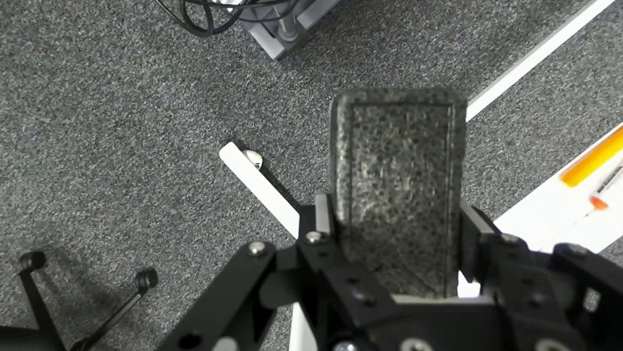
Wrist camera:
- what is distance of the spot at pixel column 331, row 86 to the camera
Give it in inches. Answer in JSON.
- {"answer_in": 44.7}
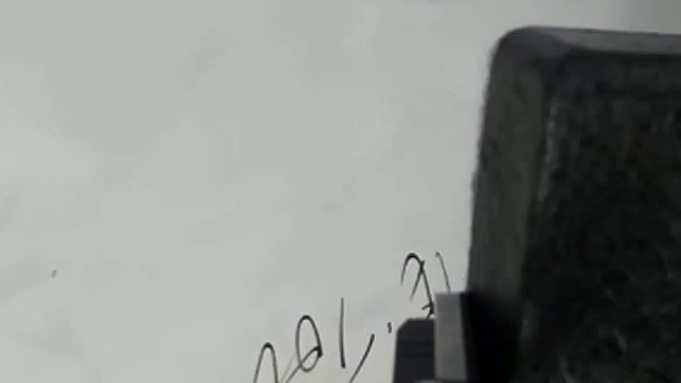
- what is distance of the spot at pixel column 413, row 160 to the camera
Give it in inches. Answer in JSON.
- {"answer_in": 16.2}
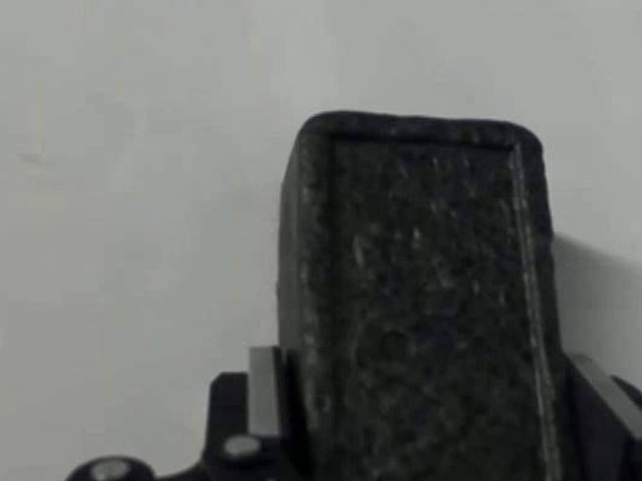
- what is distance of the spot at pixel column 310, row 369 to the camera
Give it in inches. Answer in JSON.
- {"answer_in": 5.7}
